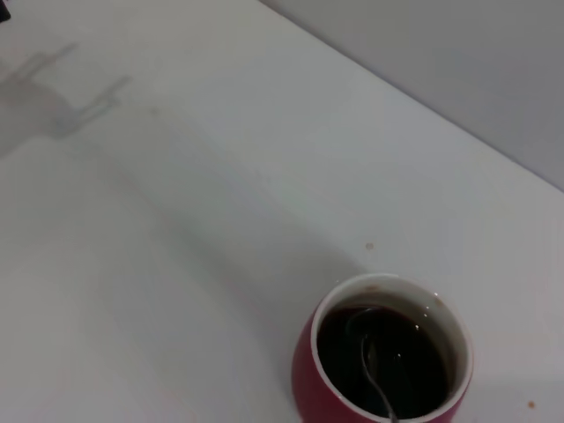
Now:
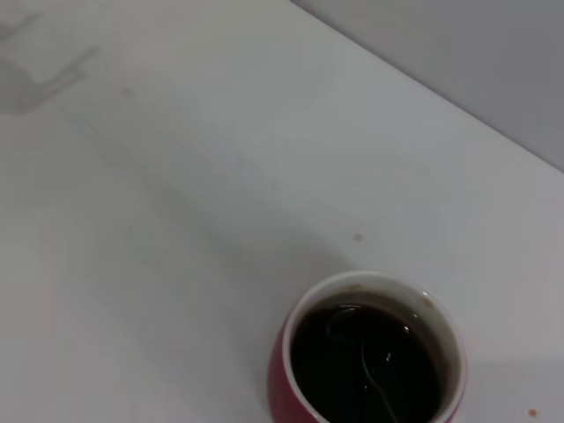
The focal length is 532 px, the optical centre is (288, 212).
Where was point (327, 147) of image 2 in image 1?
[340, 166]
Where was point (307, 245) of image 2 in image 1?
[325, 254]
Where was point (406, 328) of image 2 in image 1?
[417, 326]
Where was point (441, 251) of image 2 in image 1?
[447, 260]
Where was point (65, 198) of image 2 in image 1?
[104, 213]
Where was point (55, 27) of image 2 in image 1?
[90, 57]
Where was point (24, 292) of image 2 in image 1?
[70, 297]
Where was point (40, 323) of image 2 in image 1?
[86, 325]
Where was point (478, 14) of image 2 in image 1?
[477, 47]
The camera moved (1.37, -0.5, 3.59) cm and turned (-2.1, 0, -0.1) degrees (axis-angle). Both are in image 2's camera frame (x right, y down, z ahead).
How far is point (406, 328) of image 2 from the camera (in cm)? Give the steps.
Same point in image 1: (417, 326)
Lens distortion: small
Corrected for the turn = (417, 326) rotated by (2.1, 0, 0.1) degrees = (416, 306)
Parallax in y = 306 - 328 = -22 px
Pixels from centre = 306 - 212 = 94 px
Depth = (focal length × move down - pixels from centre × move ahead) / parallax = (532 × (-0.5) - 94 × 3.59) / (-22) = (-266 - 337.46) / (-22) = -603.46 / (-22) = 27.4 cm
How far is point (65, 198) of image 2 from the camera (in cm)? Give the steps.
Same point in image 1: (104, 213)
Lens distortion: small
Corrected for the turn = (104, 213) rotated by (2.1, 0, 0.1) degrees = (104, 193)
Parallax in x = 104 - 65 = 39 px
Pixels from centre = 104 - 288 = -184 px
Depth = (focal length × move right - pixels from centre × move ahead) / parallax = (532 × 1.37 - (-184) × 3.59) / 39 = (728.84 - (-660.56)) / 39 = 1389.4 / 39 = 35.6 cm
